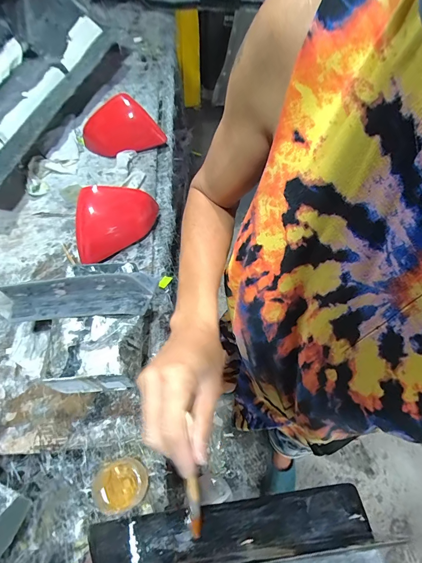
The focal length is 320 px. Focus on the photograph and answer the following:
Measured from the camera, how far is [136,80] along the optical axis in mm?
1087

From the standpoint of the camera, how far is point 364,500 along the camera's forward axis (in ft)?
3.891

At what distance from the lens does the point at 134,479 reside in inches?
22.37

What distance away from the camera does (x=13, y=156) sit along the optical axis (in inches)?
31.47

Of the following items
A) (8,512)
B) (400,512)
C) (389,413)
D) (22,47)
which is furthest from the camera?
(400,512)

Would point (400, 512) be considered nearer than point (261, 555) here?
No

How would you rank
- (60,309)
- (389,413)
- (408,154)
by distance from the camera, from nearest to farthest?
(408,154) → (389,413) → (60,309)

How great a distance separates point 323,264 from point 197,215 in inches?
7.91

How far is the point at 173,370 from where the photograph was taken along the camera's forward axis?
256mm

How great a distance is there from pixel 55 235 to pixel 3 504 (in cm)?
58.6

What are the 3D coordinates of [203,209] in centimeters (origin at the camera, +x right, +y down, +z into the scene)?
(-1.0, -9.3, 41.0)

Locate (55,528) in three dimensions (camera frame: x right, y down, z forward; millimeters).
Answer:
(-268, 424, 544)

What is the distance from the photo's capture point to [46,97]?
2.960 ft

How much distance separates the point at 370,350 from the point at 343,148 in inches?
6.07

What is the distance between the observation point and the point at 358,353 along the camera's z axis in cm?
25.9

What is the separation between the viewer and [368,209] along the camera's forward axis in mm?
215

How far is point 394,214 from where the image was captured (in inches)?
8.00

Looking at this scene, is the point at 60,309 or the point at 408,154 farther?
the point at 60,309

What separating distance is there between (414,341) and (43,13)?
1.371 metres

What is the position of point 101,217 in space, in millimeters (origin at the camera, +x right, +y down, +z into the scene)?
(-261, -153, 751)

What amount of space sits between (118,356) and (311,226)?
434 mm

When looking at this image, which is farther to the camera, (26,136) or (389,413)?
(26,136)

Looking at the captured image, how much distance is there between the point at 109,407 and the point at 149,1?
154.3 cm
